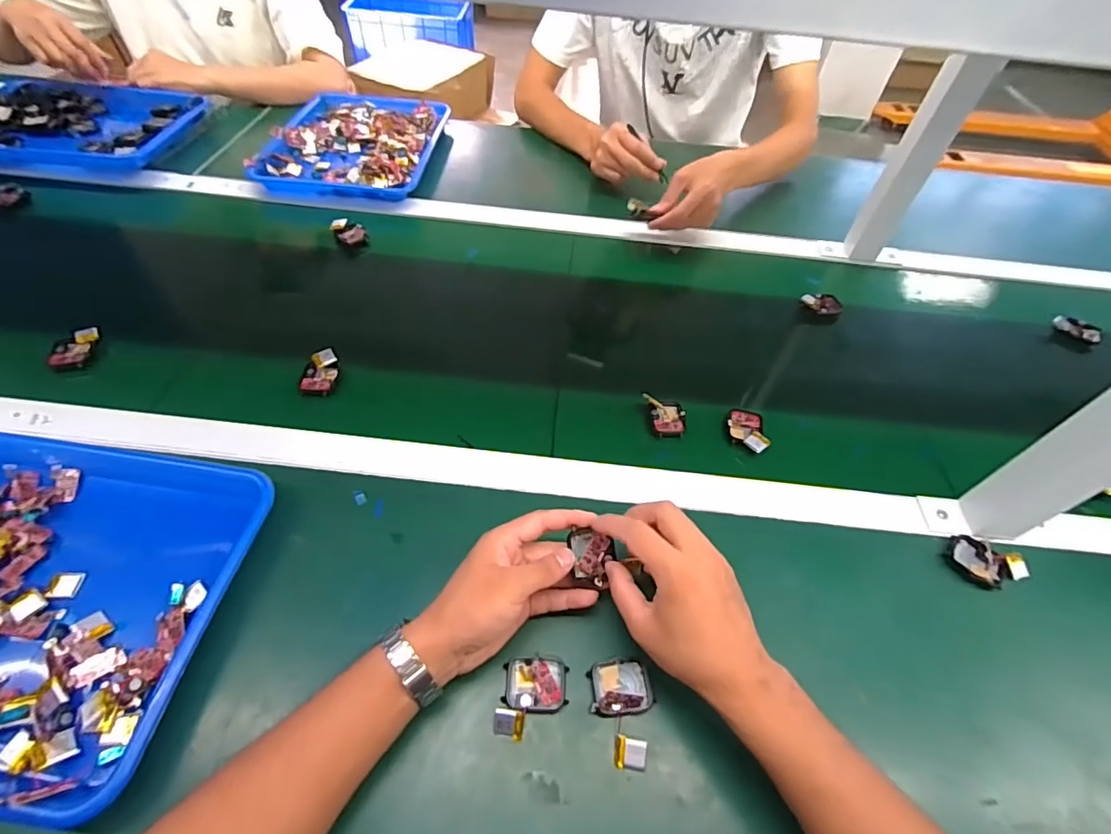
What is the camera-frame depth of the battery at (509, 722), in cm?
37.5
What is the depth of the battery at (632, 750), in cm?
37.1
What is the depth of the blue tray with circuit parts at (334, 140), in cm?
85.6
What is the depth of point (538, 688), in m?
0.389
